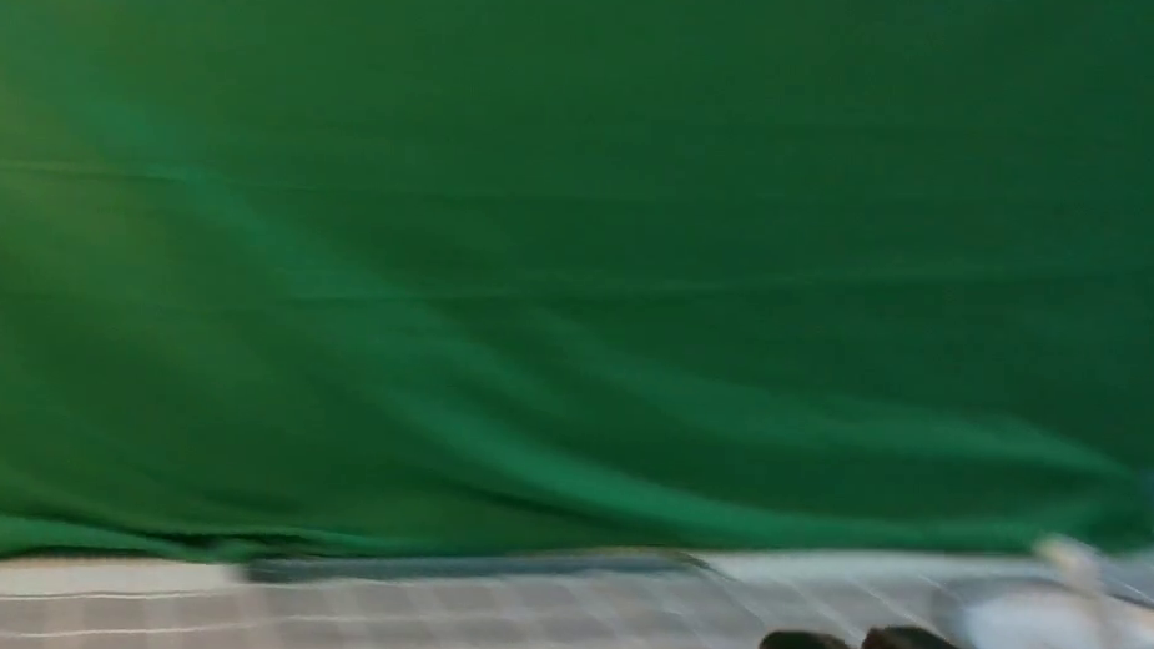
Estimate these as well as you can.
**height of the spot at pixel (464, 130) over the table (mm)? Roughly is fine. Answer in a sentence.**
It's 248 millimetres up.

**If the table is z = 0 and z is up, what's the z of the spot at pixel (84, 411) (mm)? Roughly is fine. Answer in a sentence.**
Its height is 82 millimetres.

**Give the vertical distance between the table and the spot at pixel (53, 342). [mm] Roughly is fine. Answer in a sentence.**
Its height is 120 millimetres.

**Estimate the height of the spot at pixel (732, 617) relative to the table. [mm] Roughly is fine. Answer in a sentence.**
It's 0 millimetres up.

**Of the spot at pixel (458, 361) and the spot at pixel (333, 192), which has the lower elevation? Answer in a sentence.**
It's the spot at pixel (458, 361).

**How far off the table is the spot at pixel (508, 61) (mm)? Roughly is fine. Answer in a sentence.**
Its height is 286 millimetres.

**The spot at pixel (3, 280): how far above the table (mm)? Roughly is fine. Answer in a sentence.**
Its height is 153 millimetres.

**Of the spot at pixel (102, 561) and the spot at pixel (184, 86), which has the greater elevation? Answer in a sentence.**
The spot at pixel (184, 86) is higher.

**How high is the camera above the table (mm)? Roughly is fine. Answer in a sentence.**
The camera is at 273 millimetres.

